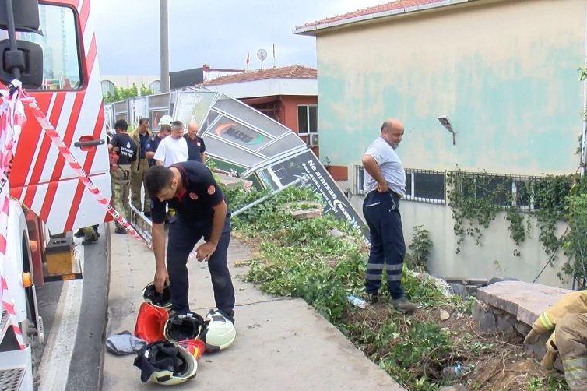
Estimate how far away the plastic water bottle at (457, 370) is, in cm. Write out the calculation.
Opposite edges: (444, 372), (469, 366)
True size ≈ 19.6 cm
Size in pixels = √((469 - 444)² + (372 - 366)²) = 26 px
Focal length ≈ 620 px
Depth = focal length · true size / size in pixels = 620 · 19.6 / 26 = 467.4 cm
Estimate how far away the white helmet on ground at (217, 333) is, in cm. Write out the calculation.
Opposite edges: (215, 309), (215, 351)
True size ≈ 30.9 cm
Size in pixels = 351 - 309 = 42 px
Depth = focal length · true size / size in pixels = 620 · 30.9 / 42 = 456.1 cm
